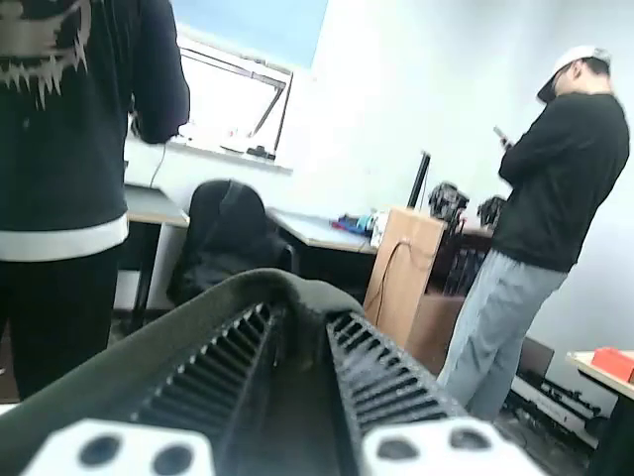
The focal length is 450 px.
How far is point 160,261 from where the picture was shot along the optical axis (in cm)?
215.1

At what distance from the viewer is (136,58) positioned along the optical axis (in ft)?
2.645

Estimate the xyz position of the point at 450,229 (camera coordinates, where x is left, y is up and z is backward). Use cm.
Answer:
(-53.9, 3.8, -194.4)

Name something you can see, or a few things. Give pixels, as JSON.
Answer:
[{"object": "shirt", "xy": [149, 367]}]

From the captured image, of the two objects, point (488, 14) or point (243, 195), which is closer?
point (243, 195)

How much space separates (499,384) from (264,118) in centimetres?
169.7

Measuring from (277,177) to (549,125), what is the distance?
4.606ft

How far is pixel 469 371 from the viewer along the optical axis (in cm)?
170.6

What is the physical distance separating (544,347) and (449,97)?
1.562 meters

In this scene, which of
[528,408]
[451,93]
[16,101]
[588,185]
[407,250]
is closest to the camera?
[16,101]

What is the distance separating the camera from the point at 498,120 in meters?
2.979

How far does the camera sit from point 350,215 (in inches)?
99.21

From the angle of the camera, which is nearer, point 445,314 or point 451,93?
point 445,314

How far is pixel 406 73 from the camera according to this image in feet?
8.628

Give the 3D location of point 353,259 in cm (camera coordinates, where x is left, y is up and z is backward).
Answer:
(-14.3, -11.1, -236.9)

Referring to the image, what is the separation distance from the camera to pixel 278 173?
2.478m

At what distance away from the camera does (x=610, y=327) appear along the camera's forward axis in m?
2.293

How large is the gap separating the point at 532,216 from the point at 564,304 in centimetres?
122.3
